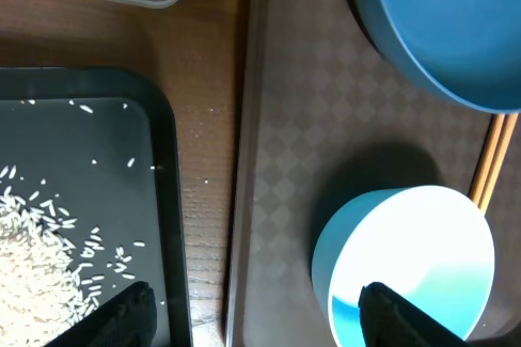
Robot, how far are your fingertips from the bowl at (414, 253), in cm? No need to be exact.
That's about 19 cm.

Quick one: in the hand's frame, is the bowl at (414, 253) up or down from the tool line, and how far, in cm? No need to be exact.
Shift 9 cm down.

